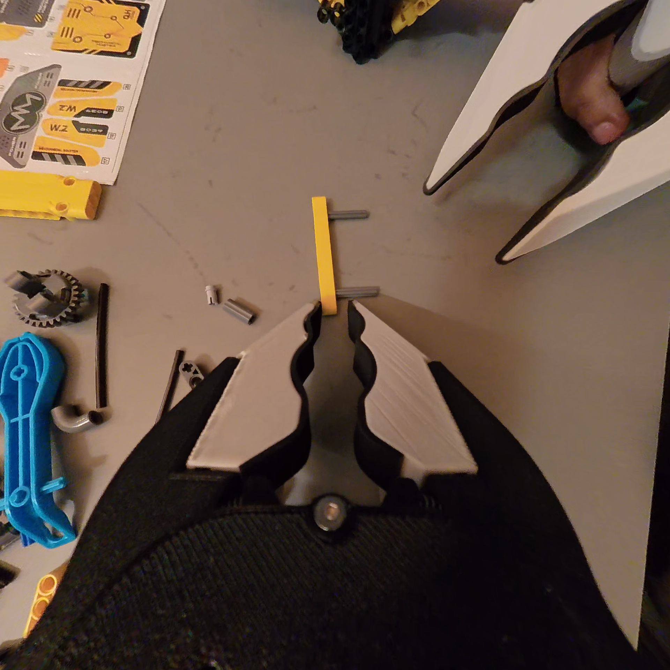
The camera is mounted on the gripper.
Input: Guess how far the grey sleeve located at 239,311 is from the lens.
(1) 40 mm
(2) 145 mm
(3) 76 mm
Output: (2)
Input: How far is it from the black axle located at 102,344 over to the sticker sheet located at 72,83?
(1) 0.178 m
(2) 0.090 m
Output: (1)
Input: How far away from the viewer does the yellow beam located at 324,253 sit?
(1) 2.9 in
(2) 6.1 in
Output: (2)
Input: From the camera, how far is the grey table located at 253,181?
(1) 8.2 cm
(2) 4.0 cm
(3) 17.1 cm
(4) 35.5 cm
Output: (3)
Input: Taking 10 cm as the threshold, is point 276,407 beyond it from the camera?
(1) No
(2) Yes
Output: (1)
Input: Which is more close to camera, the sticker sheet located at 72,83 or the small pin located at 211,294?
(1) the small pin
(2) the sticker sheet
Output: (1)
